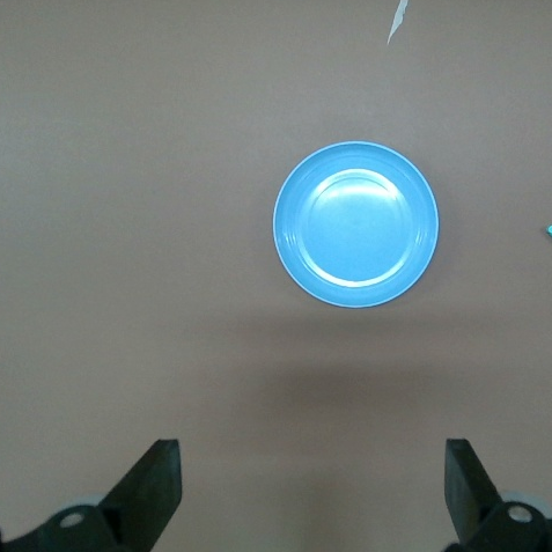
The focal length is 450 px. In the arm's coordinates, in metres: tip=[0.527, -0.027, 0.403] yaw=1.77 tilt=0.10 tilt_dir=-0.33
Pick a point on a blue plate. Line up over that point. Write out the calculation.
Blue plate: pixel (355, 223)
Where the gripper would land: (350, 274)
Error right in the image ≈ 0.009 m
Error up in the image ≈ 0.063 m
Image right, in the arm's axes = (cos(yaw), sin(yaw)) = (cos(1.77), sin(1.77)) = (-0.198, 0.980)
Image up, in the arm's axes = (-sin(yaw), cos(yaw)) = (-0.980, -0.198)
Move = error right × image right + error up × image up = 0.009 × (-0.198, 0.980) + 0.063 × (-0.980, -0.198) = (-0.064, -0.004) m
Goal = tip + move = (0.527, -0.027) + (-0.064, -0.004) = (0.463, -0.031) m
Distance to move = √((-0.064)² + (-0.004)²) = 0.064 m
Lined up before moving (within 0.02 m)? 0.064 ≥ 0.02, so no
